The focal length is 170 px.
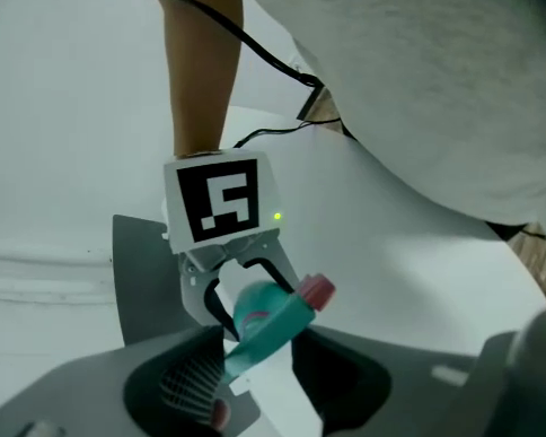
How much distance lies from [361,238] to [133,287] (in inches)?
21.28

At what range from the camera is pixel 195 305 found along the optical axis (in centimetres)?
14.0

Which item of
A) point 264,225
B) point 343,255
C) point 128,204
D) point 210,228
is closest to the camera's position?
point 210,228

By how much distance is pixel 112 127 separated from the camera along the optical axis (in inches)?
18.06

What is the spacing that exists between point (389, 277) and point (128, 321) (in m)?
0.529

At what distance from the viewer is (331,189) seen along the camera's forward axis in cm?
32.7

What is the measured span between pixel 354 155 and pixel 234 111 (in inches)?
18.71

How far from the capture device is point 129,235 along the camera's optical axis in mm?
473

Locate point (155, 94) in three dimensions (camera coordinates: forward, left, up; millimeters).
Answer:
(523, 453, 523)

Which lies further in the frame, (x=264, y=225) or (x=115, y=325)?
(x=115, y=325)

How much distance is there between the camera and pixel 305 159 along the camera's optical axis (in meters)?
0.372

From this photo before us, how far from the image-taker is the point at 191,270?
13.5 centimetres

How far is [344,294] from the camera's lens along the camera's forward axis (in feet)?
0.881

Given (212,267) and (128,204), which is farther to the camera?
(128,204)

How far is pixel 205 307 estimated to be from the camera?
0.472 ft

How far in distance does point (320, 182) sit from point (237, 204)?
0.265m

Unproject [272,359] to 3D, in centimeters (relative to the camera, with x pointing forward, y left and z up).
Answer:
(29.8, -0.7, -30.6)

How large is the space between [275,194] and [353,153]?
0.268 meters

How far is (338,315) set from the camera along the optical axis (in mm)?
263

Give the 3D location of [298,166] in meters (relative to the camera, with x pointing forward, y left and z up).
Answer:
(0.378, -0.057, 0.116)

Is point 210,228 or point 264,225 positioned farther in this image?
point 264,225

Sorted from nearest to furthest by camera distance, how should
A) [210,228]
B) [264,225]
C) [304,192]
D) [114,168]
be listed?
[210,228] → [264,225] → [304,192] → [114,168]

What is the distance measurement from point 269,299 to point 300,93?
5.509ft
